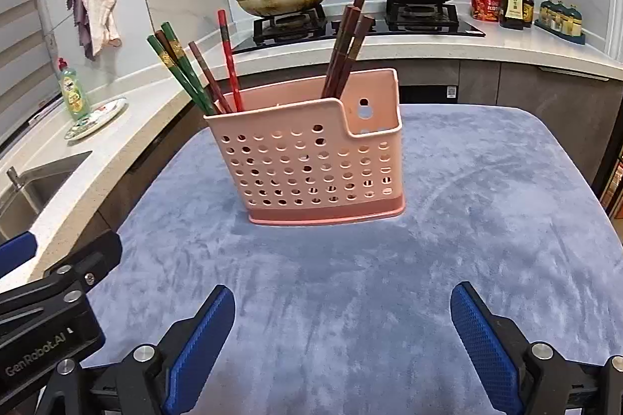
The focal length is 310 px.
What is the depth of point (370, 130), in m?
0.330
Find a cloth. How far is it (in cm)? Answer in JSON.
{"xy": [342, 402], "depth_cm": 20.4}
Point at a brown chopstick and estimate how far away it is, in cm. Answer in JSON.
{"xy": [365, 23], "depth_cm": 19.8}
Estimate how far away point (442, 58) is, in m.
0.702
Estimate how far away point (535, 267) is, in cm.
26.2
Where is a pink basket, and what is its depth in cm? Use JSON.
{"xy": [306, 158], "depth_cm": 29.3}
